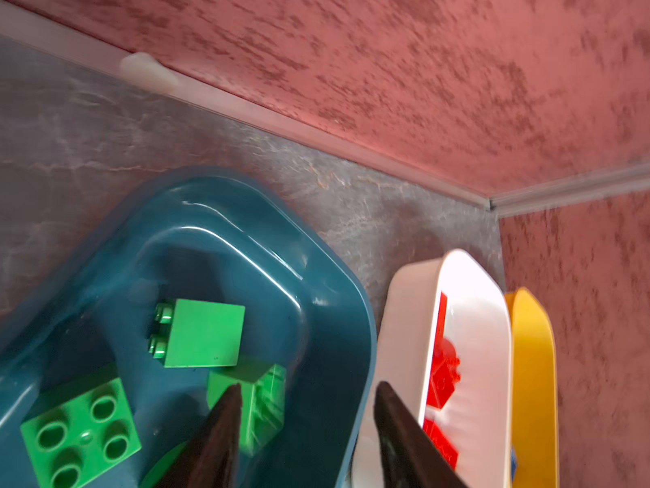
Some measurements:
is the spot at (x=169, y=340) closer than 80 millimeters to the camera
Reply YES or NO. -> NO.
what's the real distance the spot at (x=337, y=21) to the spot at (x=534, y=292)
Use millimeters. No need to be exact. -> Around 587 millimeters, point to point.
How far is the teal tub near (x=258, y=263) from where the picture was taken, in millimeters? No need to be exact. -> Estimated at 196 millimeters.
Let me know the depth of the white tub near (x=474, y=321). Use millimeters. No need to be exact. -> Estimated at 353 millimeters.
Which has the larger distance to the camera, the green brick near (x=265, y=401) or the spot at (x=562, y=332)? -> That's the spot at (x=562, y=332).
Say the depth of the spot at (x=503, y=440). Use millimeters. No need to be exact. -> Its depth is about 293 millimeters.
